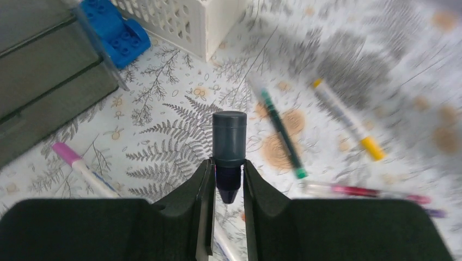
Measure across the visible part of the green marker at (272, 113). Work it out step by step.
Actual size ≈ 14.6 cm
Endpoints: (251, 73), (305, 177)
Size in pixels = √((305 − 251)² + (177 − 73)²) = 117 px
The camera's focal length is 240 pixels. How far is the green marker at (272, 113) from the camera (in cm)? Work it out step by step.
Depth = focal length × actual size ÷ size in pixels = 240 × 14.6 ÷ 117 = 29.9 cm
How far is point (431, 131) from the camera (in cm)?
30.6
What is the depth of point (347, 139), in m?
0.288
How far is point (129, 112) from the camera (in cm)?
27.0
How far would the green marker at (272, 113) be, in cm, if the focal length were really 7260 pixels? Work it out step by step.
Depth = focal length × actual size ÷ size in pixels = 7260 × 14.6 ÷ 117 = 905.9 cm
